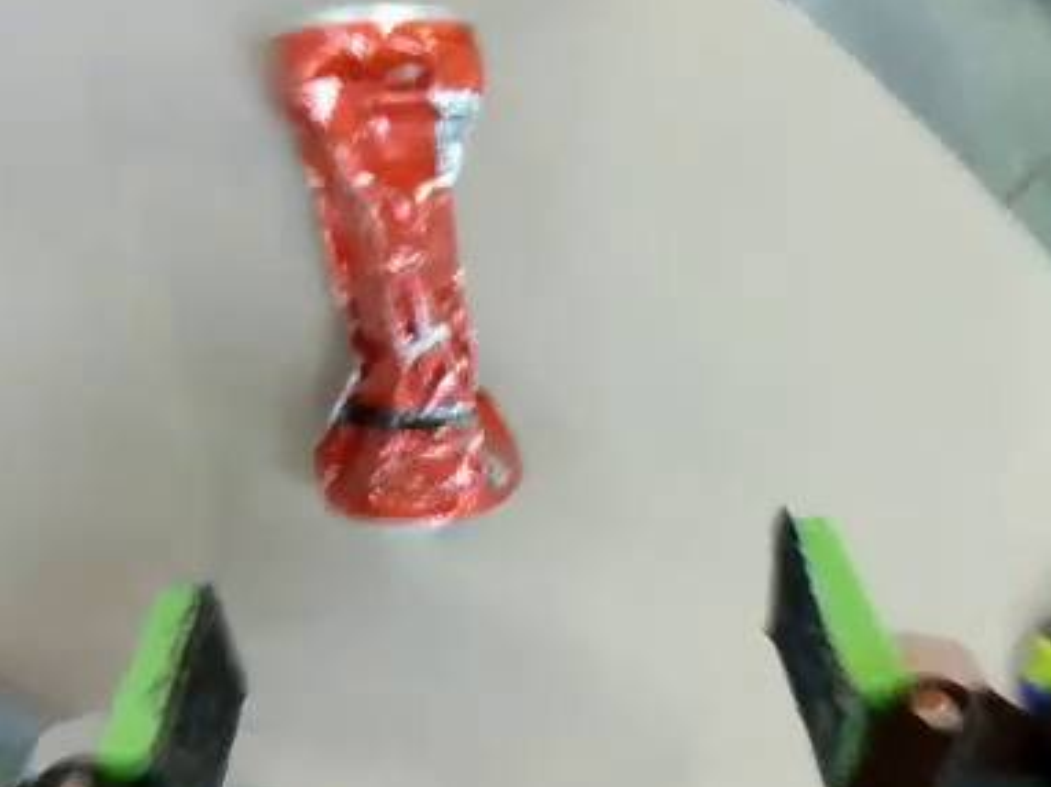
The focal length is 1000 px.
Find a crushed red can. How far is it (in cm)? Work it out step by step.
Position in the image: (375, 78)
Opposite edges: (372, 7), (427, 525)
Apparent size = √((427 − 372)² + (525 − 7)²) = 521 px
Physical size ≈ 11.8 cm
Depth = focal length × physical size / apparent size = 1000 × 11.8 / 521 = 22.6 cm
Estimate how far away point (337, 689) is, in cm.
26.5
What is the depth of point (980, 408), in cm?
35.1
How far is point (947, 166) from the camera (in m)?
0.344
